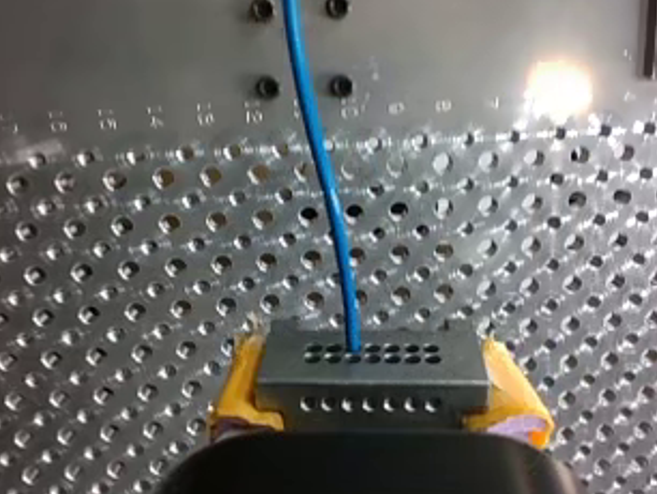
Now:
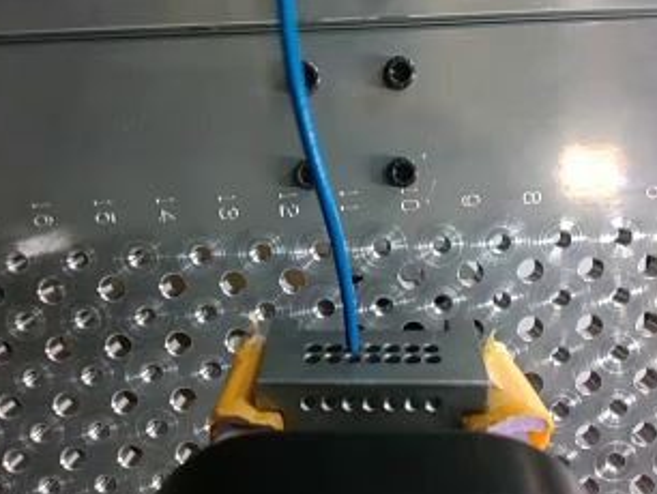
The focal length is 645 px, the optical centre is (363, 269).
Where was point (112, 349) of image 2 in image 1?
[117, 230]
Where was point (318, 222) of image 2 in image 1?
[278, 126]
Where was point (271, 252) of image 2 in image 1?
[241, 151]
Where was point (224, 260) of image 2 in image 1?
[203, 160]
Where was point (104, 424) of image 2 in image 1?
[113, 290]
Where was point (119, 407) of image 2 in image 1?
[125, 276]
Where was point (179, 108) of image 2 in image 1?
[162, 34]
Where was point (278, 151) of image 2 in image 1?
[245, 69]
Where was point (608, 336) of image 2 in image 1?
[504, 214]
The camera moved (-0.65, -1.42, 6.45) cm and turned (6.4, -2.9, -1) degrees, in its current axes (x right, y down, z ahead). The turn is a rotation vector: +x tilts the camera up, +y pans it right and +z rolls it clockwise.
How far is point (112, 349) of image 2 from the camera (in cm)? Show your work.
Match in image 1: (117, 230)
Lens distortion: small
With the camera's turn undone = (117, 230) rotated by (-6.4, 2.9, 1) degrees = (154, 298)
Parallax in y = 298 - 349 = -51 px
Pixels from centre = 298 - 269 = 29 px
Depth = (focal length · move down - pixels from centre · move ahead) / parallax = (645 · (-1.42) - 29 · 6.45) / (-51) = (-915.9 - 187.05) / (-51) = -1102.95 / (-51) = 21.6 cm
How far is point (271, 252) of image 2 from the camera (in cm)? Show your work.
Match in image 1: (241, 151)
Lens distortion: small
With the camera's turn undone = (241, 151) rotated by (-6.4, 2.9, 1) degrees = (277, 223)
Parallax in y = 223 - 252 = -29 px
Pixels from centre = 223 - 269 = -46 px
Depth = (focal length · move down - pixels from centre · move ahead) / parallax = (645 · (-1.42) - (-46) · 6.45) / (-29) = (-915.9 - (-296.7)) / (-29) = -619.2 / (-29) = 21.4 cm
